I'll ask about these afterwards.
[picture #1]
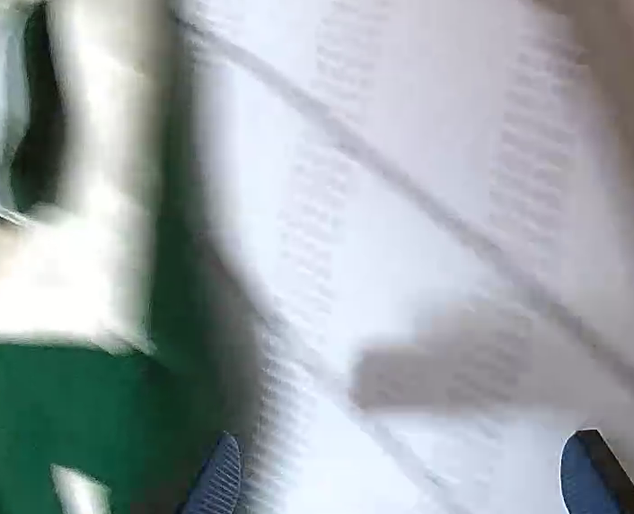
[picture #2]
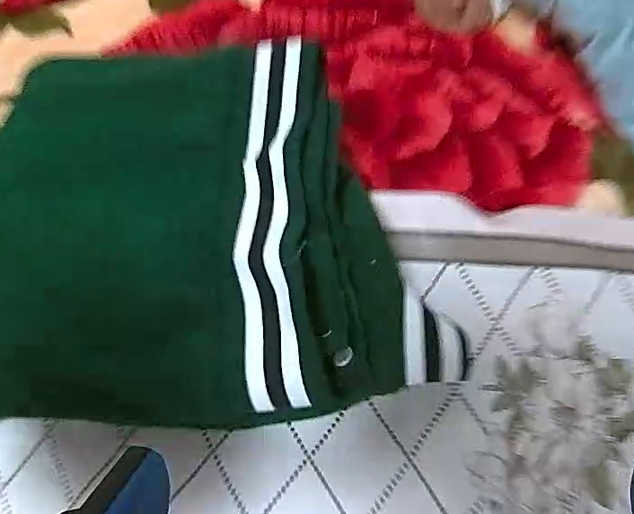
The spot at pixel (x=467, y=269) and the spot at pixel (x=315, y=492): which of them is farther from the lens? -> the spot at pixel (x=467, y=269)
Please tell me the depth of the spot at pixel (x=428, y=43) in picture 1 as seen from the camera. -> 110 mm
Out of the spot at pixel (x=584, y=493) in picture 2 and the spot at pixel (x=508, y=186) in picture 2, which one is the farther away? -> the spot at pixel (x=508, y=186) in picture 2
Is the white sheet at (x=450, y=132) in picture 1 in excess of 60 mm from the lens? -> yes
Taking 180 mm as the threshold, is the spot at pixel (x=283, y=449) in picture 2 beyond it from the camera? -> yes
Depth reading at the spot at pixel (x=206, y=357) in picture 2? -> 282 mm
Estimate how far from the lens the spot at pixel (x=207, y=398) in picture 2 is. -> 274 mm
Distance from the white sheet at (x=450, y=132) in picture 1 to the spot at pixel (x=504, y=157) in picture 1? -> 13 mm
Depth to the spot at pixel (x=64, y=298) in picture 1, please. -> 205 mm
